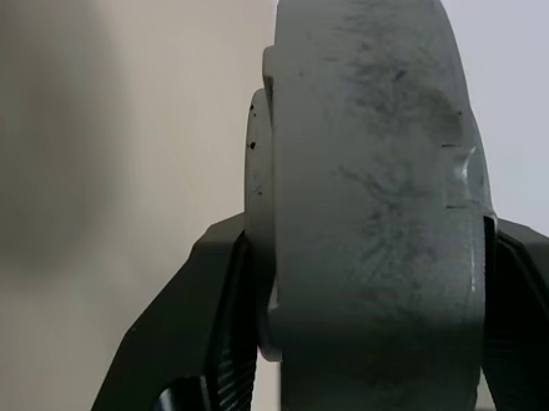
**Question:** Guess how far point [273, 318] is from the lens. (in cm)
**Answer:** approx. 7 centimeters

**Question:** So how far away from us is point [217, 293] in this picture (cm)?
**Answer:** approx. 7 centimeters

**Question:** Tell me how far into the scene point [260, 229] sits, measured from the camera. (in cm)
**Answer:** approx. 8 centimeters

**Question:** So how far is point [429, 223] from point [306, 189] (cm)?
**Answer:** approx. 2 centimeters

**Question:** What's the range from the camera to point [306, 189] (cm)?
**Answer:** approx. 7 centimeters

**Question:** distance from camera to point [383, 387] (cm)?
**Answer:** approx. 7 centimeters

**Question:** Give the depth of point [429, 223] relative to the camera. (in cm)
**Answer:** approx. 7 centimeters

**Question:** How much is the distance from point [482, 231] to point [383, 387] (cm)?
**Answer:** approx. 3 centimeters

